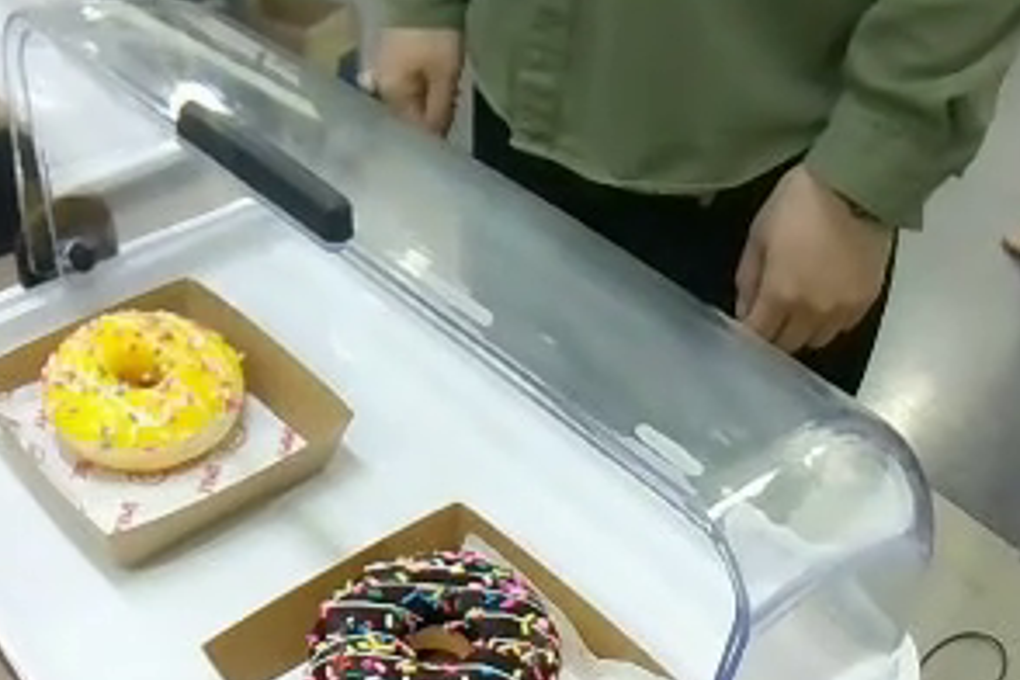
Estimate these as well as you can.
Measured across, the yellow donut comes to 92 millimeters.
Relative to the camera, the yellow donut sits at a depth of 575 millimeters.
